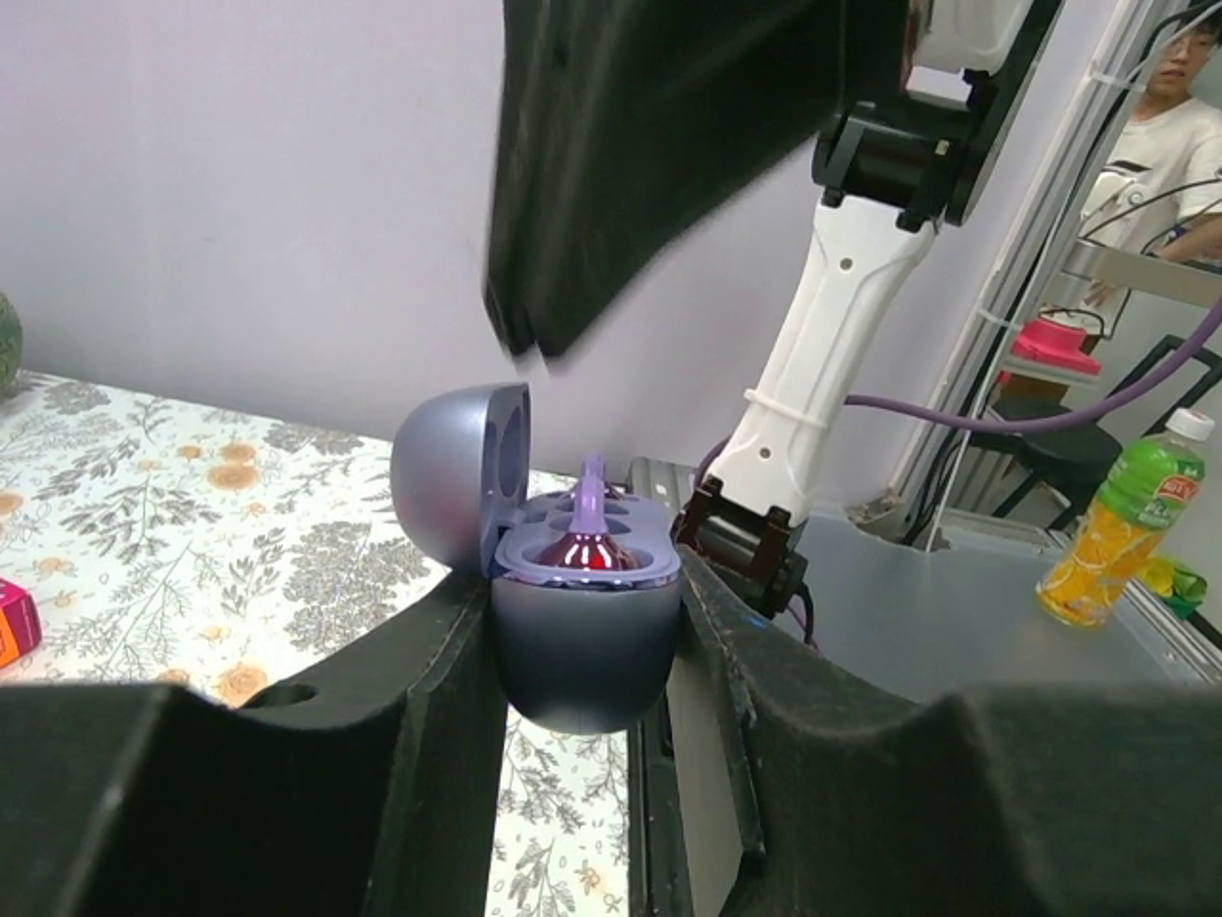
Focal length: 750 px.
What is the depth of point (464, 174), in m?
0.667
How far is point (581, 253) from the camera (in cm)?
10.8
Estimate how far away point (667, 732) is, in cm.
48.7
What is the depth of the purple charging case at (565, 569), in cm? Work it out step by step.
Real size ≈ 5.3 cm
Edges: (454, 391), (650, 706)
Size in pixels = sqrt((650 - 454)^2 + (706 - 391)^2) = 371 px
Distance from the camera = focal length * real size / size in pixels = 750 * 5.3 / 371 = 10.7 cm
